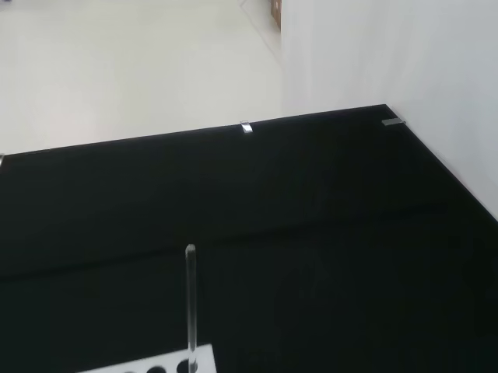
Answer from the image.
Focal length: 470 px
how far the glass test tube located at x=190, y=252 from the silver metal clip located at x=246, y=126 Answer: Around 0.656 m, point to point.
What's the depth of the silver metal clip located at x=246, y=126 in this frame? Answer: About 1.029 m from the camera.
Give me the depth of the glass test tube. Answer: Depth: 0.402 m.
